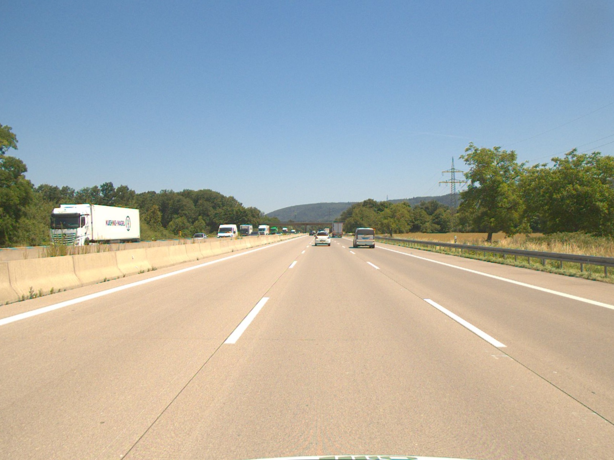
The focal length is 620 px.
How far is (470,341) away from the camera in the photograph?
343 inches

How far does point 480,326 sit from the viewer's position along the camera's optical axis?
10.1m

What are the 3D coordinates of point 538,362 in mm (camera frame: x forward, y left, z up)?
(7373, -2791, -1527)

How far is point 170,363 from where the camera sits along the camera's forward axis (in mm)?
7309

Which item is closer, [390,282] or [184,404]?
[184,404]

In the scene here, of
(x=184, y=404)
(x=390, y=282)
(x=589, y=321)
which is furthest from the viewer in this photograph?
(x=390, y=282)

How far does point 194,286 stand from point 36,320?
6503mm

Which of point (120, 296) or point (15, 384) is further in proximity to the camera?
point (120, 296)

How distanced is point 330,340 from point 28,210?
75.7 m

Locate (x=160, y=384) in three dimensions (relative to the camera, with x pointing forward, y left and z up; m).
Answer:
(6.28, 1.46, -1.47)

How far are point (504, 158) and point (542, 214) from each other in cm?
2130

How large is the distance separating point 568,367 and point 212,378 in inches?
157

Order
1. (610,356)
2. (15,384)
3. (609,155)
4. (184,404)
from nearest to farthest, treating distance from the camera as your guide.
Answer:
1. (184,404)
2. (15,384)
3. (610,356)
4. (609,155)

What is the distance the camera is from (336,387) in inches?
243

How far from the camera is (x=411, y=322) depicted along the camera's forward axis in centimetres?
1036

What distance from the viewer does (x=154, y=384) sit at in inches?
249

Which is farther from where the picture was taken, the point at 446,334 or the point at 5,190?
the point at 5,190

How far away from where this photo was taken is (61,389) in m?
6.10

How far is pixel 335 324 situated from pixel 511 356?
3.43 meters

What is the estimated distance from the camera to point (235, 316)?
11.1m

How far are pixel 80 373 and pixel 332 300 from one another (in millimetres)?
7770

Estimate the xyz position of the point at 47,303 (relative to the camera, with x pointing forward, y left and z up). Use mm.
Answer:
(13197, 5396, -1466)

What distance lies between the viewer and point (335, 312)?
38.7ft
